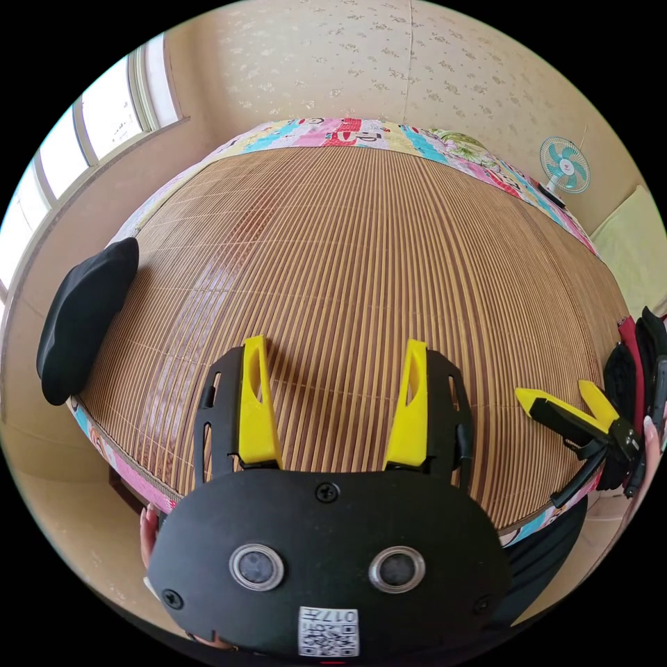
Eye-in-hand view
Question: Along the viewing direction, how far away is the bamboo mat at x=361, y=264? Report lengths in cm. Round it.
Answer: 20 cm.

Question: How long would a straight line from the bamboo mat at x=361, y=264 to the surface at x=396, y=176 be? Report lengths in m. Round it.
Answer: 0.29 m.

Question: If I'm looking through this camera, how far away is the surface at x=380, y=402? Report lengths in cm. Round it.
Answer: 14 cm.

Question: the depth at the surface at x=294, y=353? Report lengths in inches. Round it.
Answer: 6 in.

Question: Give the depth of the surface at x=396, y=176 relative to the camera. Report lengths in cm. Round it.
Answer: 30 cm.

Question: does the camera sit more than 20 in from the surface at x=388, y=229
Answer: No.

